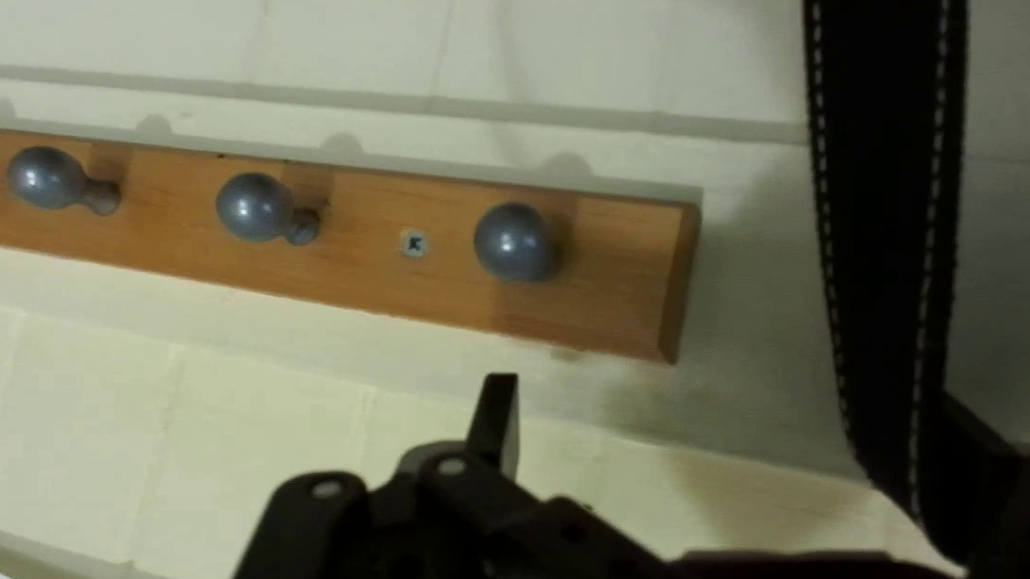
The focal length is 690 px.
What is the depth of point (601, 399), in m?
0.205
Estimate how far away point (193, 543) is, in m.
0.249
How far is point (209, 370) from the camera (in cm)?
25.6
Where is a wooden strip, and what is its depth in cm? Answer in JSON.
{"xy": [606, 308], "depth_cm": 19.0}
